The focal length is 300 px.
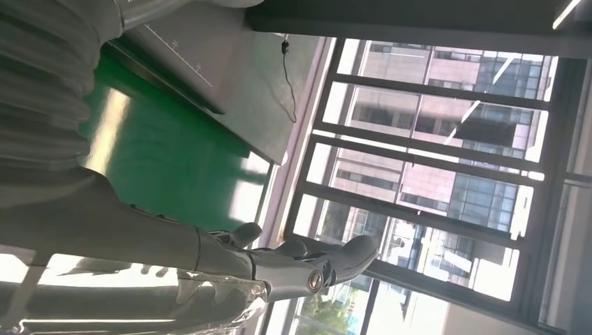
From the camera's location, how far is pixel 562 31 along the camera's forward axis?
31.8 centimetres

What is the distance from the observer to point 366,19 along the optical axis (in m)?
0.381

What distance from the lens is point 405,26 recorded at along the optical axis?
366 mm

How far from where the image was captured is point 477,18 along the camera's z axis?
0.343 m

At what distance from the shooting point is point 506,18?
1.095 feet
